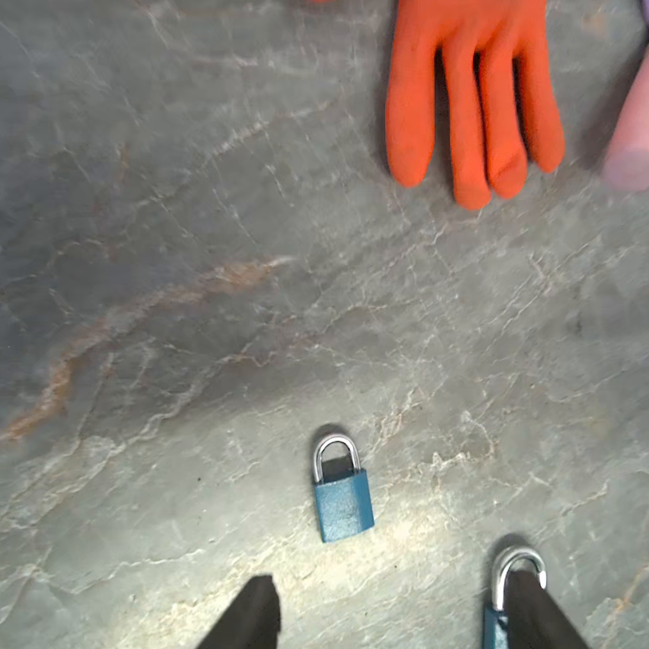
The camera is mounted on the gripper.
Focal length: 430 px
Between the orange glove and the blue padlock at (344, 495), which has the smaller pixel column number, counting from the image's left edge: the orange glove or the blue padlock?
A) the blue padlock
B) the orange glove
A)
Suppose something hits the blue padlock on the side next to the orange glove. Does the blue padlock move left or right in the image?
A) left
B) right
A)
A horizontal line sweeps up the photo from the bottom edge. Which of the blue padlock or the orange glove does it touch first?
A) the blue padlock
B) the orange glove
A)
